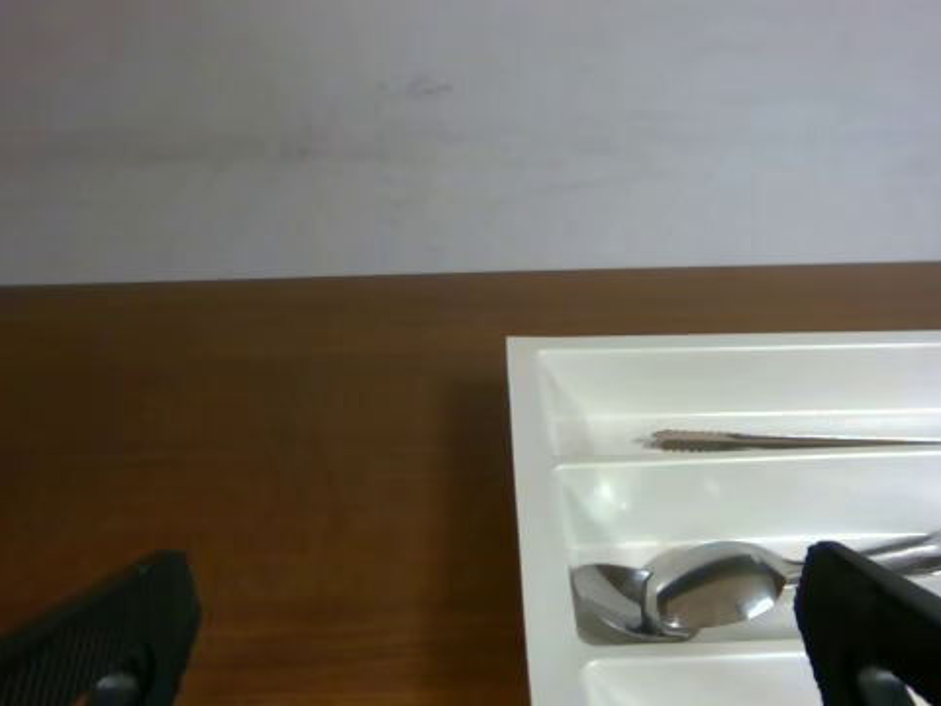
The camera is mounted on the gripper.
the spoon at [710, 585] side relative to gripper (left/right): right
the spoon at [710, 585] offset from the gripper tips along pointing direction (cm): 14.6
Vertical gripper aim correction toward the spoon at [710, 585] (wrist cam): down
